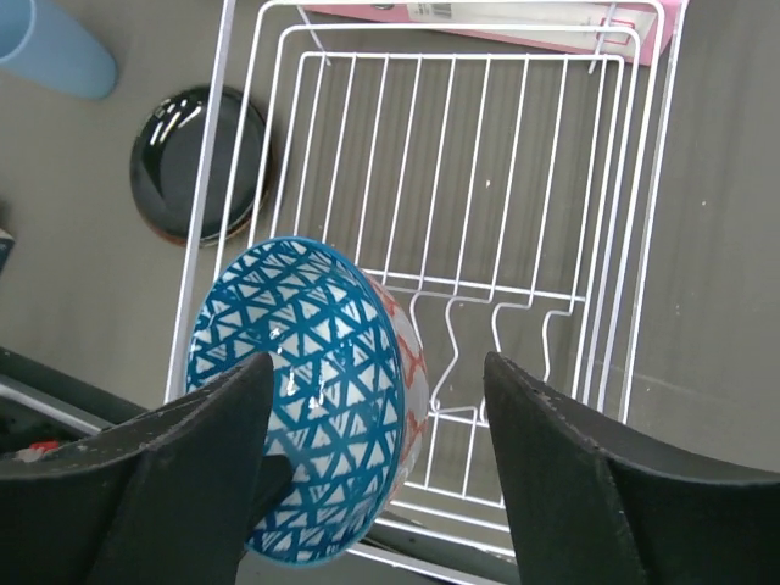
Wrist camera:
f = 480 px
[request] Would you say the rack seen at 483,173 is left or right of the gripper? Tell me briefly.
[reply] It's right for the rack seen at 483,173.
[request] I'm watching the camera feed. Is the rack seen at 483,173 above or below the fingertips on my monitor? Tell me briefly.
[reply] In the shot, the rack seen at 483,173 is above the fingertips.
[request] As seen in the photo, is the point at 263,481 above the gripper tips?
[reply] No.
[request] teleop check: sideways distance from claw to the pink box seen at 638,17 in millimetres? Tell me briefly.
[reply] That's 180 millimeters right.
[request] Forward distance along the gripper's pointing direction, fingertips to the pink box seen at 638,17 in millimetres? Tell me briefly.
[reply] Estimated 285 millimeters.
